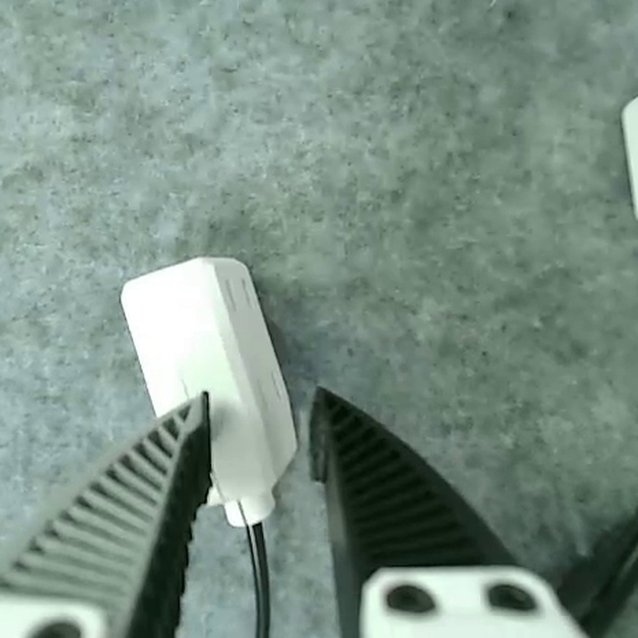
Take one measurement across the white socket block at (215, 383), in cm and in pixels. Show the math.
True span ≈ 5.9 cm
Edges: (178, 263), (259, 523)
Span in the image = sqrt((259 - 178)^2 + (523 - 263)^2) = 272 px
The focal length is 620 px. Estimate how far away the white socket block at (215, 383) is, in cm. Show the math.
Depth = focal length * true span / span in the image = 620 * 5.9 / 272 = 13.4 cm
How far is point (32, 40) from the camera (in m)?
0.153
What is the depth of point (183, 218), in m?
0.151
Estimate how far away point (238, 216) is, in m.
0.150
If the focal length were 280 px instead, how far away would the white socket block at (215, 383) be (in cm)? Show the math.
Depth = focal length * true span / span in the image = 280 * 5.9 / 272 = 6.1 cm
